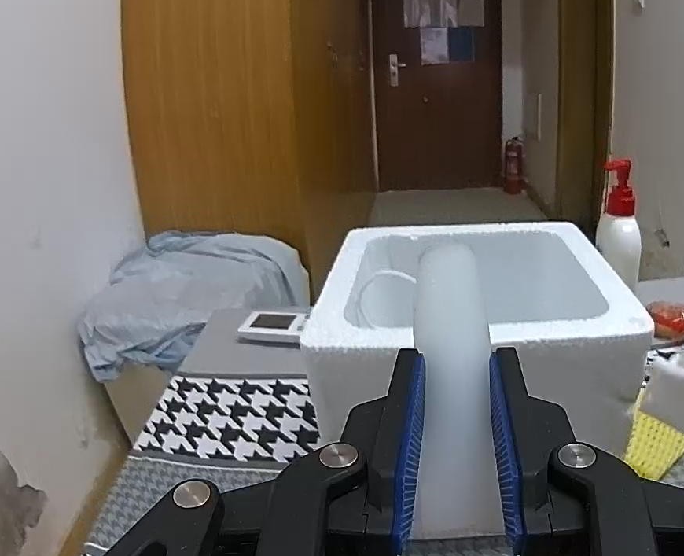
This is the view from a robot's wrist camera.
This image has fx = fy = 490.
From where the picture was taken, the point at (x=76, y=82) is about 1.149 m away.
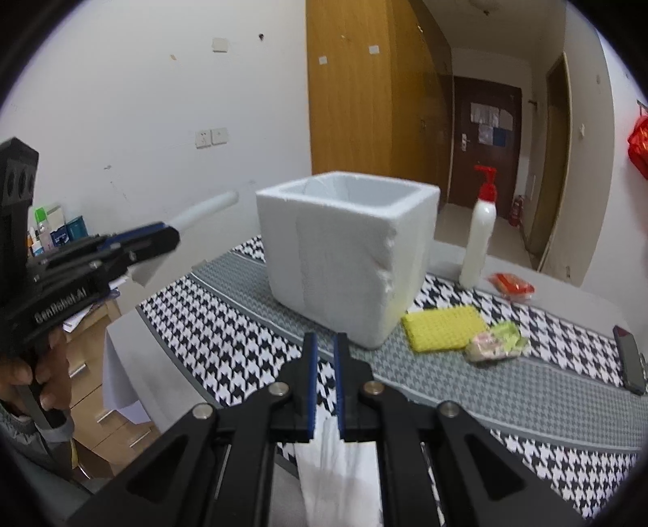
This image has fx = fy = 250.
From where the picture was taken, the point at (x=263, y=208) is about 0.281 m away.
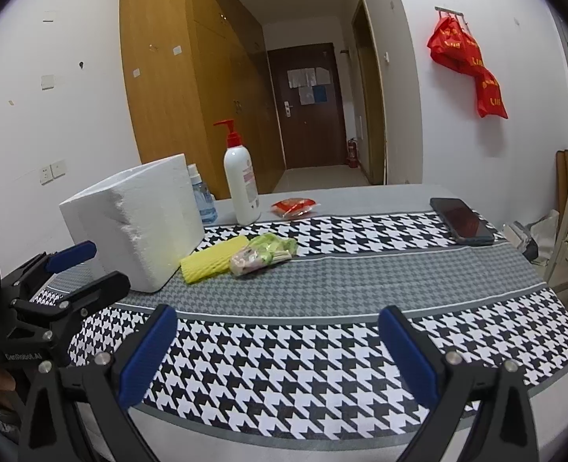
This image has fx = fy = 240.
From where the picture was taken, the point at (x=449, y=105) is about 0.961 m away.
